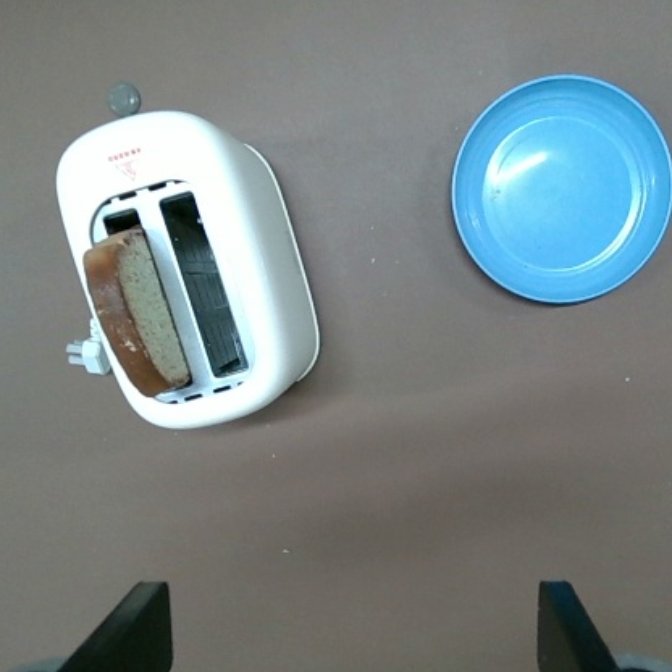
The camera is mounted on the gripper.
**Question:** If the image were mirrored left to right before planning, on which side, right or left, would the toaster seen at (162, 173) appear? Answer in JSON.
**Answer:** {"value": "right"}

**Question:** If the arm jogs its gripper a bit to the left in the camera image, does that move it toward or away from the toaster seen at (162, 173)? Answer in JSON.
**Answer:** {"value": "toward"}

